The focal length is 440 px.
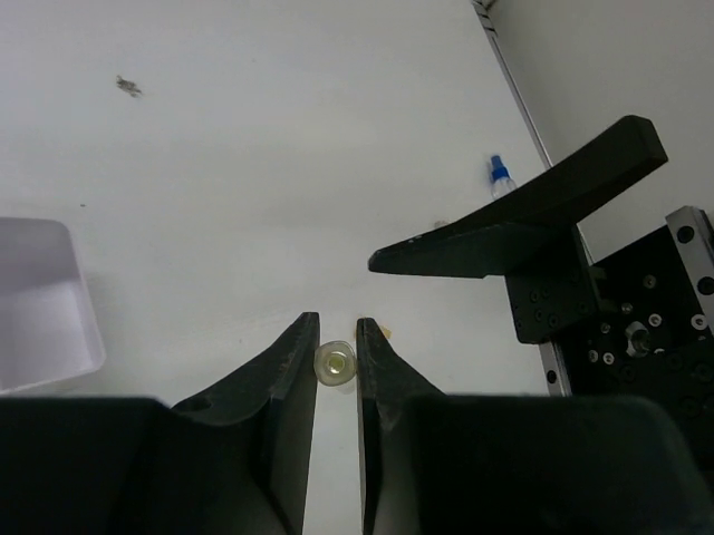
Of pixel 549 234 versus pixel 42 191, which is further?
pixel 42 191

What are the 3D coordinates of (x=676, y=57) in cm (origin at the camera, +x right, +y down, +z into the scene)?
(48.9, -32.7, 64.9)

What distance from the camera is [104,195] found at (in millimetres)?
337

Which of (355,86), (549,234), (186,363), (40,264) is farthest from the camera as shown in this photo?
(355,86)

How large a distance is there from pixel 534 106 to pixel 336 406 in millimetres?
725

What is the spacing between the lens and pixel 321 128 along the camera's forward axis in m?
0.480

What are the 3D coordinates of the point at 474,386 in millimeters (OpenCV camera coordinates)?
(136, 124, 482)

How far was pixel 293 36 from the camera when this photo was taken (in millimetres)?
504

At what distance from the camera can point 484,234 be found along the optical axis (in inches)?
7.19

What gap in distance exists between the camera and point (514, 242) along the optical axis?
0.191m

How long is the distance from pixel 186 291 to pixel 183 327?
0.029 m

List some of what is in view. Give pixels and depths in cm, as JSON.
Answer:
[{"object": "white box", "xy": [39, 302], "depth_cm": 29.0}]

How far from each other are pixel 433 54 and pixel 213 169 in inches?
16.79

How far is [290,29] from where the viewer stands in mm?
504

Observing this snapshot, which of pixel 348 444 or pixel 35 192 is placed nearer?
pixel 35 192

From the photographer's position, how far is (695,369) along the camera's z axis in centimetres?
13.9

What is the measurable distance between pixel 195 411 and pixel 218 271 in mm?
310

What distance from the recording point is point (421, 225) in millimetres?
515
